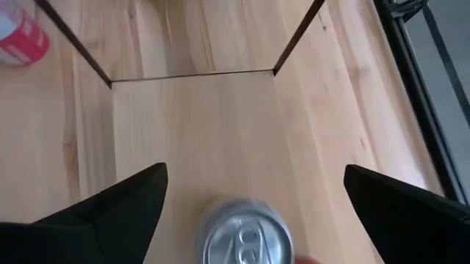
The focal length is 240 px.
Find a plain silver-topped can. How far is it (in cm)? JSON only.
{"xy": [244, 235], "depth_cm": 14.6}
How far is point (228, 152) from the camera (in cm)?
27.7
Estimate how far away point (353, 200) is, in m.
0.101
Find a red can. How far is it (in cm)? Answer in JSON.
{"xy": [23, 37], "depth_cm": 27.2}
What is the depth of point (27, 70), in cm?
30.6
